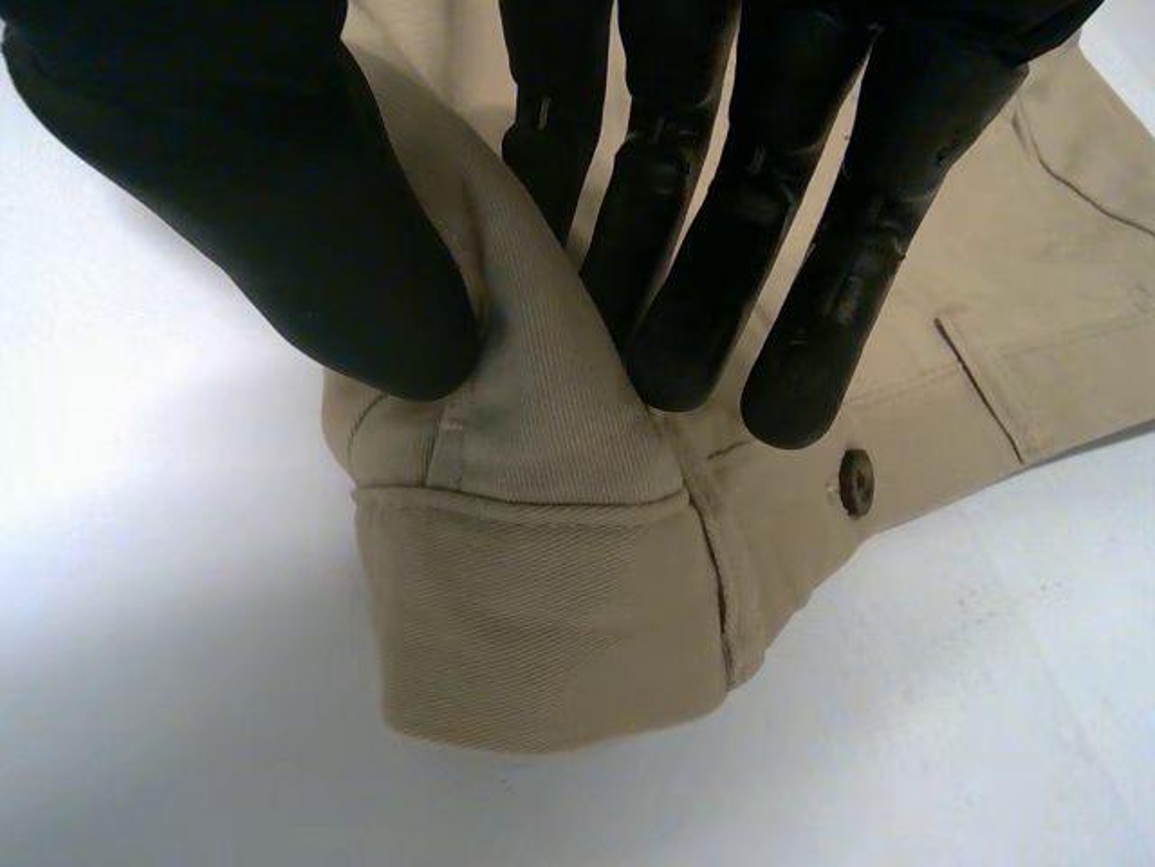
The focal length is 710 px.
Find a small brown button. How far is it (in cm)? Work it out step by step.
Location: (856, 481)
Endpoints: (856, 448), (856, 519)
Apparent size = 519 - 448 = 71 px
Real size ≈ 2.1 cm
Depth = focal length * real size / apparent size = 710 * 2.1 / 71 = 21.0 cm
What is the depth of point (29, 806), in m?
0.12
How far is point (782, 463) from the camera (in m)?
0.19
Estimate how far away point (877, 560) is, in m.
0.21
